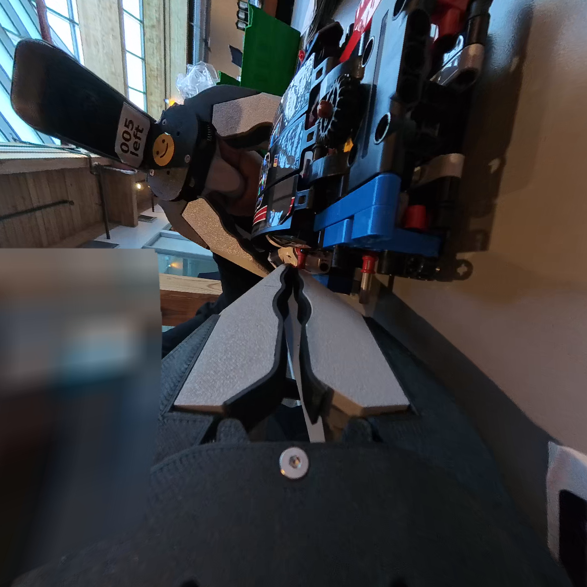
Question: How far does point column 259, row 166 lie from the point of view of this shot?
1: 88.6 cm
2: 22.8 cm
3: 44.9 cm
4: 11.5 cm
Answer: 2: 22.8 cm

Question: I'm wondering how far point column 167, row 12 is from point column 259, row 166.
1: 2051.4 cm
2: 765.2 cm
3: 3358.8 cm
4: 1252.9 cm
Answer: 2: 765.2 cm

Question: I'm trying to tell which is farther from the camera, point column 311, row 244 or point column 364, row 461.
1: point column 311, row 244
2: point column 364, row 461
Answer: 1: point column 311, row 244

